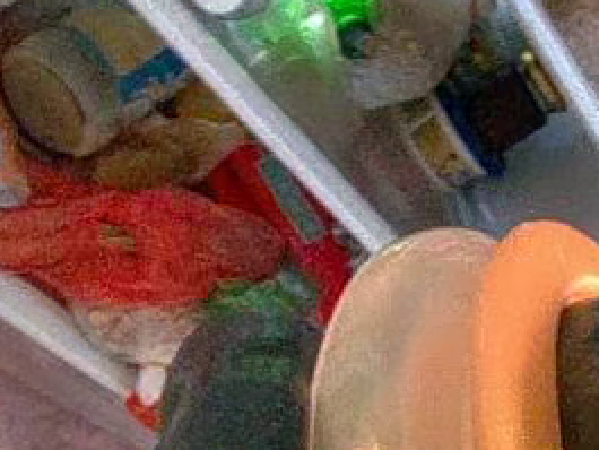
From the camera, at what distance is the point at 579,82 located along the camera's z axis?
0.49 metres

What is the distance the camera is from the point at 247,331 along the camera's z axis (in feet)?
0.28

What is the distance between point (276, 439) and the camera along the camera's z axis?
0.232ft

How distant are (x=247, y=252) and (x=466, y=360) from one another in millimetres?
533

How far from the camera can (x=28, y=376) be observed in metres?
0.61

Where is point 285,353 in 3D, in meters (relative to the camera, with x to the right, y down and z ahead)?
(-0.001, 0.012, 0.082)

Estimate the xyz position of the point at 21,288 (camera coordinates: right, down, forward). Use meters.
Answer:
(-0.168, 0.039, 0.570)

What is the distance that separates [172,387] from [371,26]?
64.2 cm

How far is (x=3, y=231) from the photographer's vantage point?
55.9 centimetres

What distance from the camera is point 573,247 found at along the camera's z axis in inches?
4.14

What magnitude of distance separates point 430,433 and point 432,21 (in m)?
0.69

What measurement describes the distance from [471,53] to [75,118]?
1.230 feet

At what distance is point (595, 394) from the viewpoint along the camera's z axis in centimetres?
7.5

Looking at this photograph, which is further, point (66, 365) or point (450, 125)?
point (450, 125)

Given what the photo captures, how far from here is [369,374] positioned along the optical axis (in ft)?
0.27

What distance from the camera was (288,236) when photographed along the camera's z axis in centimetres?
64.0

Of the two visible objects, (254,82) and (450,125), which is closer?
(254,82)

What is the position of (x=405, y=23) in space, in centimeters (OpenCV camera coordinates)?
(8.3, -15.3, 71.2)

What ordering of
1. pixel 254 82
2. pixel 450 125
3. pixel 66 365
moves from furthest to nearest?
1. pixel 450 125
2. pixel 66 365
3. pixel 254 82

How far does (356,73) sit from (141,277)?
233mm

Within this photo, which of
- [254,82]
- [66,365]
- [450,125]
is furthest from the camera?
[450,125]

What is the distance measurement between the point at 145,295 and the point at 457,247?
489 millimetres
